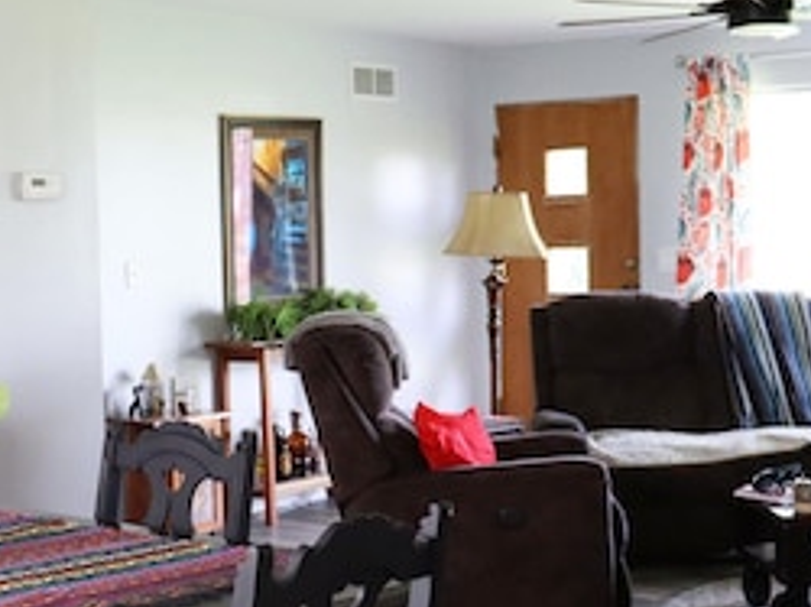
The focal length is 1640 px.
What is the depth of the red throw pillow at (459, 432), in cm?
534.8
